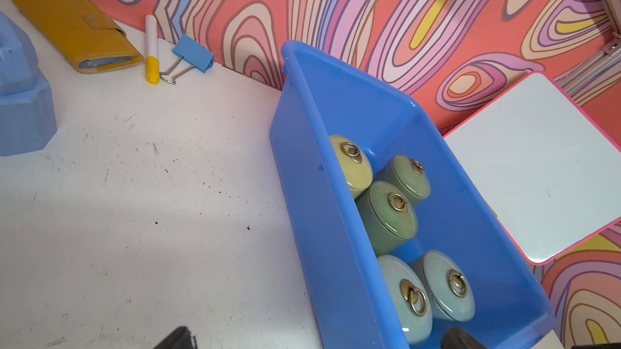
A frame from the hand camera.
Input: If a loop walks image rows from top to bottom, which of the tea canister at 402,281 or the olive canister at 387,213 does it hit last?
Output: the tea canister
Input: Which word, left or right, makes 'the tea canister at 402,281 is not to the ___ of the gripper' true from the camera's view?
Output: left
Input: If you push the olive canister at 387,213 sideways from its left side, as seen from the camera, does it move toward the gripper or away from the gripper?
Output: away from the gripper
